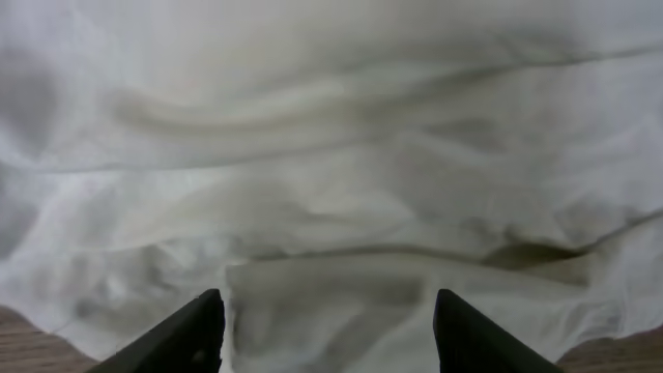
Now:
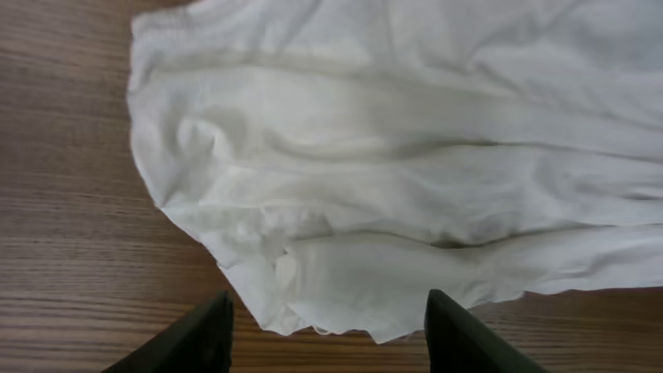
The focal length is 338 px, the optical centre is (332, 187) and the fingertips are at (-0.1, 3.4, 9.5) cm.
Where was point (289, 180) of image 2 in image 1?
[197, 185]
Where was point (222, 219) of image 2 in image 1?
[72, 276]
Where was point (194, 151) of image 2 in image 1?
out of view
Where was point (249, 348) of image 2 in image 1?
out of view
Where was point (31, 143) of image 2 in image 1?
out of view
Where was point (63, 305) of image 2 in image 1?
out of view
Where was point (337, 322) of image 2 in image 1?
out of view
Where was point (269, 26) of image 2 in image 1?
out of view
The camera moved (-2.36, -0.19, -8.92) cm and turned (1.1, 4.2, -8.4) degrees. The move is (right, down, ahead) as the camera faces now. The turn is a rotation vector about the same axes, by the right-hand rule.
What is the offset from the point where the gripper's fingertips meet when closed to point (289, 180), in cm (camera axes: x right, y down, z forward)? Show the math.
In image 1: (197, 185)
Lens distortion: small
Corrected for the turn = (197, 185) rotated by (-1.1, -4.2, 8.4) degrees = (169, 169)
Shift in x = 169 − 289 = -120 px
Pixels from centre = 169 − 332 = -163 px
Depth = (focal length × move right − pixels from centre × move ahead) / shift = (338 × (-2.36) − (-163) × (-8.92)) / (-120) = (-797.68 − 1453.96) / (-120) = -2251.64 / (-120) = 18.8 cm
Right of the camera = (x − centre x) × depth / focal length = (289 − 332) × 18.8 / 338 = -2.4 cm
Down from the camera = (y − centre y) × depth / focal length = (180 − 187) × 18.8 / 338 = -0.4 cm
Offset = (right, down, depth) − fingertips = (-2.4, -0.4, 18.8) − (-0.1, 3.4, 9.5) = (-2.3, -3.8, 9.3) cm
Is that point where the fingertips would close? no
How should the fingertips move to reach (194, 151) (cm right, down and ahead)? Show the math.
In image 1: out of view, so can't triangulate
Estimated depth ≈ 17.7 cm
Right of the camera = (x − centre x) × depth / focal length = (194 − 332) × 17.7 / 338 = -7.2 cm
Down from the camera = (y − centre y) × depth / focal length = (151 − 187) × 17.7 / 338 = -1.9 cm
Offset = (right, down, depth) − fingertips = (-7.2, -1.9, 17.7) − (-0.1, 3.4, 9.5) = (-7.1, -5.3, 8.2) cm
Is that point where the fingertips would close? no
